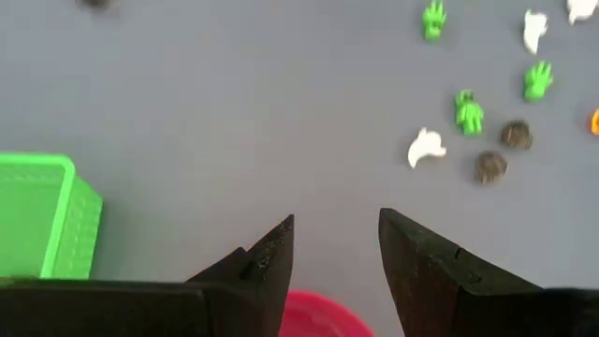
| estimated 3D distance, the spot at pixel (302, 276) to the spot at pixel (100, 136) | 0.18 metres |
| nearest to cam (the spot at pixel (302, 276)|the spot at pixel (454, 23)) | the spot at pixel (302, 276) |
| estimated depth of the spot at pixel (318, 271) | 0.21 metres |
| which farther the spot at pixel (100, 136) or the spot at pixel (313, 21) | the spot at pixel (313, 21) |
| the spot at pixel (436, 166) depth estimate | 0.24 metres |
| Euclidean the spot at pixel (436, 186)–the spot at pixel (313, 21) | 0.17 metres |
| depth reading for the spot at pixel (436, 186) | 0.23 metres |
